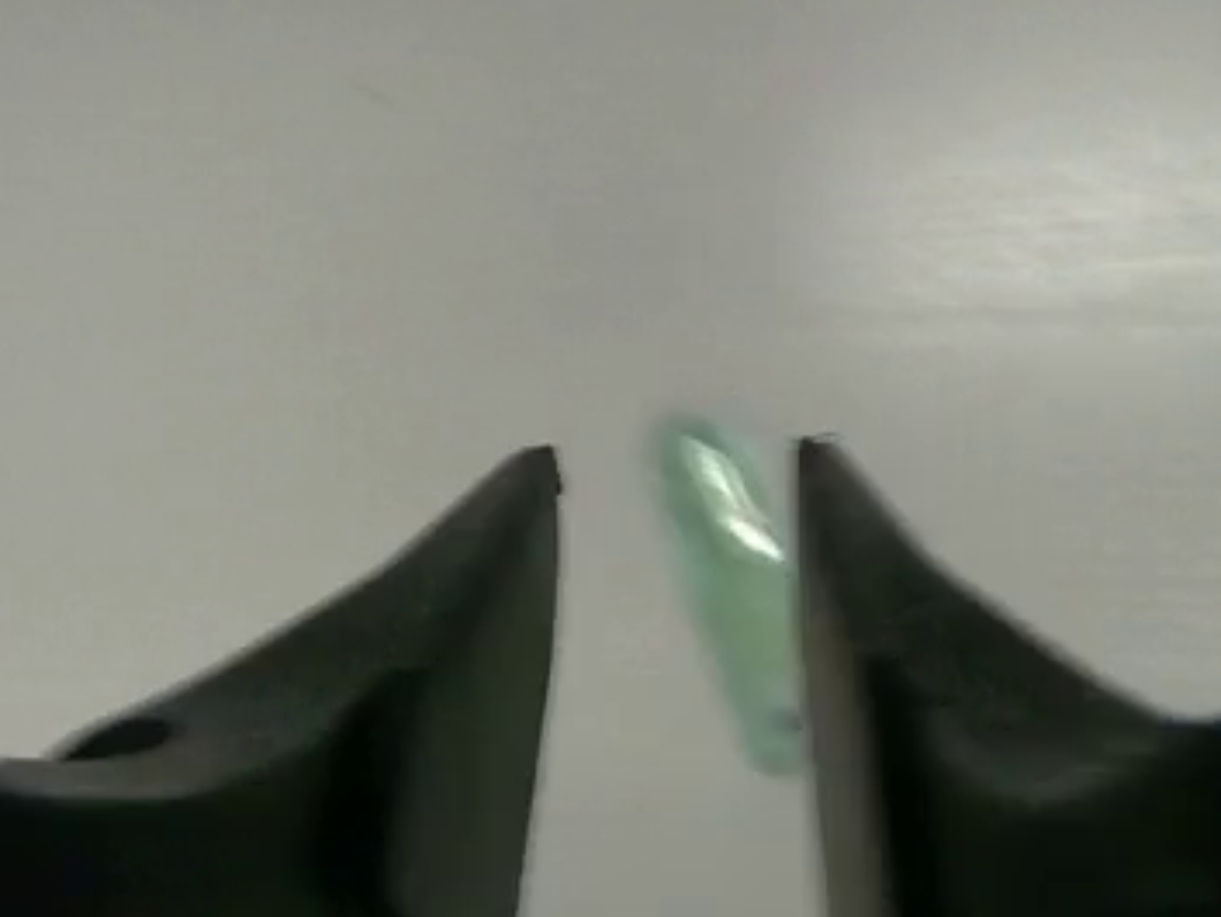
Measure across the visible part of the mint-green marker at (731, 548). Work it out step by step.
Real size: about 8.7 cm
Edges: (697, 419), (791, 773)
Size in pixels = sqrt((791 - 697)^2 + (773 - 419)^2) = 366 px
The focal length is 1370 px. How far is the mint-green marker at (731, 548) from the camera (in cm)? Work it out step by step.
Depth = focal length * real size / size in pixels = 1370 * 8.7 / 366 = 32.6 cm
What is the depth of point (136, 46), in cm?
39.1
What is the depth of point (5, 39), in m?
0.400
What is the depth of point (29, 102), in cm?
39.5
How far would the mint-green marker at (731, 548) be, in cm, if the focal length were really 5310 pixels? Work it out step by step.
Depth = focal length * real size / size in pixels = 5310 * 8.7 / 366 = 126.2 cm
